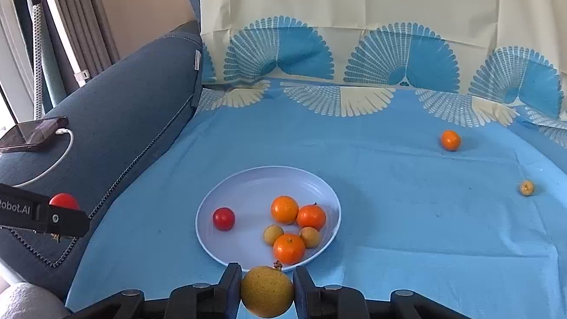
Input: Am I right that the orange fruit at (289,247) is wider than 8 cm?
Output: no
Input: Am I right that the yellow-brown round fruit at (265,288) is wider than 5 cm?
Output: no
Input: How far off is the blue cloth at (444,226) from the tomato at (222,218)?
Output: 30.7 cm
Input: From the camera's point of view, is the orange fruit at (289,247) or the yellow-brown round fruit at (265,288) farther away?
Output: the orange fruit
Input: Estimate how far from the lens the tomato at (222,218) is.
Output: 43.1 cm
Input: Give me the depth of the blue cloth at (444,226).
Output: 39.7 cm
